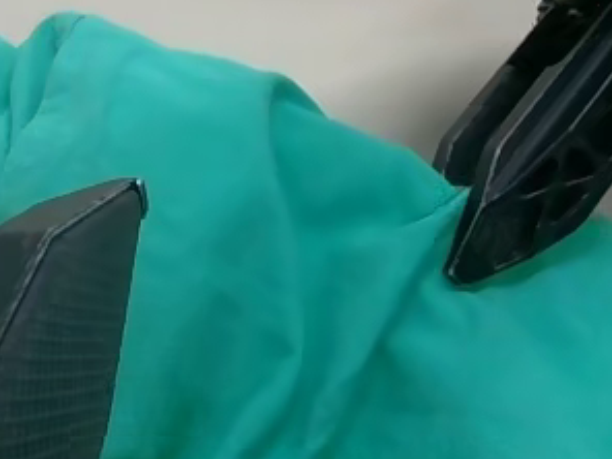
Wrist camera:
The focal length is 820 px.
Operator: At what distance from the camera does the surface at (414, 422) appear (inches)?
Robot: Looks like 6.2 inches.
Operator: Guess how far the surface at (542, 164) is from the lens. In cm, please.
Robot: It's about 16.2 centimeters away.
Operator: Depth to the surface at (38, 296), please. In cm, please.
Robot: That's 7.1 centimeters.
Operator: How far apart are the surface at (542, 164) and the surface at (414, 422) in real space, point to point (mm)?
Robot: The distance is about 56 millimeters.
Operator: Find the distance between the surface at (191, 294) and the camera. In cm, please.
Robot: About 15.5 centimeters from the camera.
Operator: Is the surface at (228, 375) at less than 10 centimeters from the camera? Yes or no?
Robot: No
